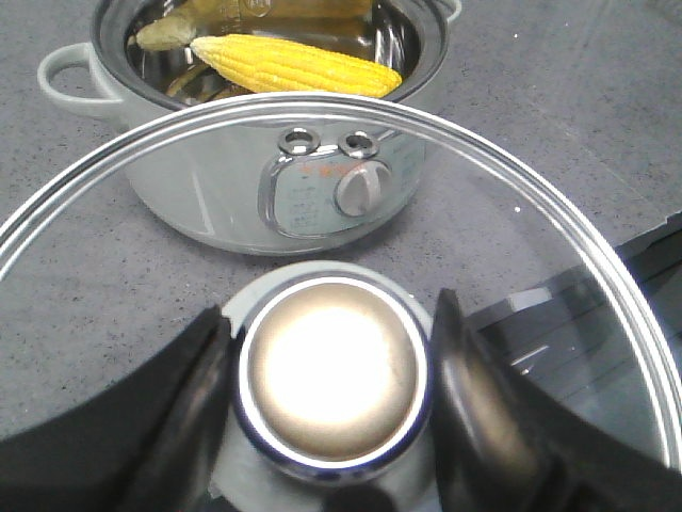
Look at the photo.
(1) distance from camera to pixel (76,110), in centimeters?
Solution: Around 31.0 cm.
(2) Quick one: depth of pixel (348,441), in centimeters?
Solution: I'd estimate 10.0 cm.
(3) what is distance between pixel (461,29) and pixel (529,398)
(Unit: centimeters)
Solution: Just about 62.9 cm.
